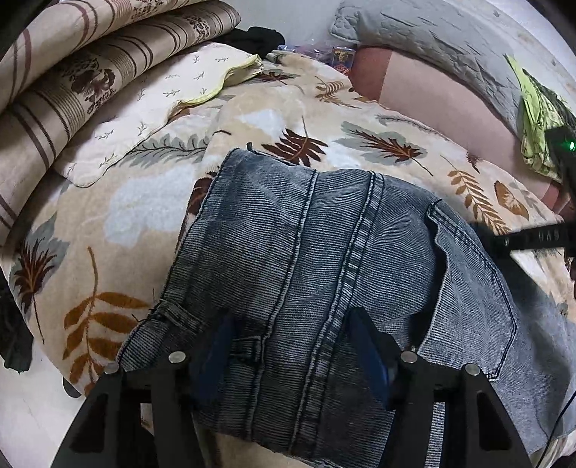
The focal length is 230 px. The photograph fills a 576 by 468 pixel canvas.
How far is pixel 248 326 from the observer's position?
0.320ft

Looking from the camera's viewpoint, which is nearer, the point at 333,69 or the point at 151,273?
the point at 151,273

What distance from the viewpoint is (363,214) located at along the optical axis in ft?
0.422

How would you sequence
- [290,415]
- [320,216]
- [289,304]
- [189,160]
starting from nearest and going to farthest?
[290,415] → [289,304] → [320,216] → [189,160]

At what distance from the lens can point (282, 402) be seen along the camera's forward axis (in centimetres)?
7.9

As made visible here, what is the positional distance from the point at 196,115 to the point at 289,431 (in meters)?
0.349

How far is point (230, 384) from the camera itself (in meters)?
0.081

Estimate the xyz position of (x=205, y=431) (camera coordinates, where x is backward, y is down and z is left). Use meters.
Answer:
(-0.082, 0.101, 0.043)

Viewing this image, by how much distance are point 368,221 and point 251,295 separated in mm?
76

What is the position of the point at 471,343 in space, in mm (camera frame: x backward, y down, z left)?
(-100, 66, -116)

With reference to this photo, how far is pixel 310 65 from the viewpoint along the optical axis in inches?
18.66

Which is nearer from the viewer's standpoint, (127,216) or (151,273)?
(151,273)

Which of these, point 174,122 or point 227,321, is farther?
point 174,122

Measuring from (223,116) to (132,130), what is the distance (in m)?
0.129

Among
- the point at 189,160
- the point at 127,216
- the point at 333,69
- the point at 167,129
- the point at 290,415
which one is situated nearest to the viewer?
the point at 290,415

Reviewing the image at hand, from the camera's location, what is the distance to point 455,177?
292mm

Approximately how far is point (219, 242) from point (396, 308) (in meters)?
0.098

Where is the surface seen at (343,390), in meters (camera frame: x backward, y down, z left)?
(-0.083, 0.068, -0.024)

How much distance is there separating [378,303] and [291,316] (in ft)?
0.144

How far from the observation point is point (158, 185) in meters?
0.181

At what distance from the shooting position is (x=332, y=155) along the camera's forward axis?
0.251m

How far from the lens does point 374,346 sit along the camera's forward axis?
2.94 inches

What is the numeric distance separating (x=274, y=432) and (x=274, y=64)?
2.267 ft
